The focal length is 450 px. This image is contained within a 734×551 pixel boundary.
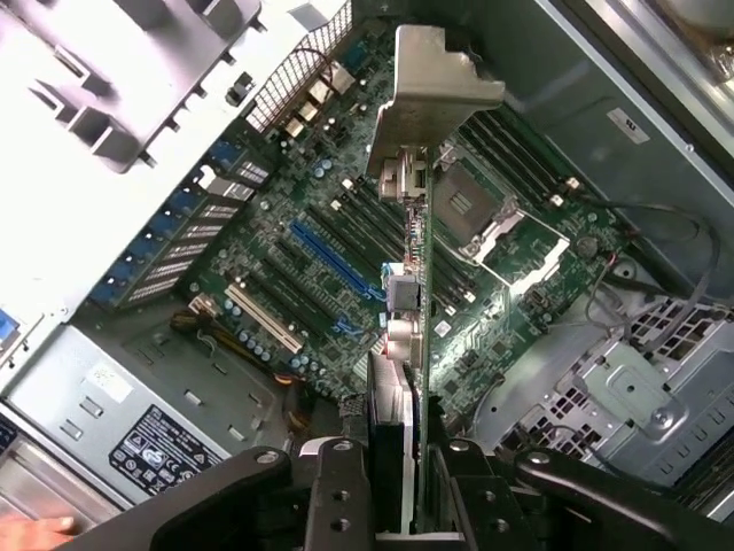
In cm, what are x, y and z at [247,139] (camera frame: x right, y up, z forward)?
(-8.6, 10.2, 32.5)

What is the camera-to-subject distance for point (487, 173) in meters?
0.41

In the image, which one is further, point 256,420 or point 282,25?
point 256,420

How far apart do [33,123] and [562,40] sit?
451 millimetres

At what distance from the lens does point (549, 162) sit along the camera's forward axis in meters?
0.41

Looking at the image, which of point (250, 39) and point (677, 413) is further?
point (250, 39)

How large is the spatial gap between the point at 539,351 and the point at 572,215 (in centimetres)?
13.4

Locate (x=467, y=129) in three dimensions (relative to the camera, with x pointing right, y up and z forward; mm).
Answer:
(91, 136, 402)

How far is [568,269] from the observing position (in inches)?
16.58

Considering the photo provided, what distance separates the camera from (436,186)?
16.03 inches

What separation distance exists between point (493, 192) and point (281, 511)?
36.5cm

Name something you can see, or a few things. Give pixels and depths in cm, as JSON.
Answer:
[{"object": "bracket", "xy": [430, 92], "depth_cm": 9.2}, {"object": "motherboard", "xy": [287, 219], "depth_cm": 41.1}, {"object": "gpu", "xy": [407, 287], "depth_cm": 13.9}]

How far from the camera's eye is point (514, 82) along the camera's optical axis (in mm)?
370

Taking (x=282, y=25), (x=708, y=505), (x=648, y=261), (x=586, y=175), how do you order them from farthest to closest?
(x=648, y=261)
(x=586, y=175)
(x=708, y=505)
(x=282, y=25)

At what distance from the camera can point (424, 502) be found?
11.9 cm

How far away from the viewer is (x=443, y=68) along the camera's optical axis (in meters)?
0.09

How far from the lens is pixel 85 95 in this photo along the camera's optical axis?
40.6 centimetres

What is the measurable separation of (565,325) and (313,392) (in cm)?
23.2
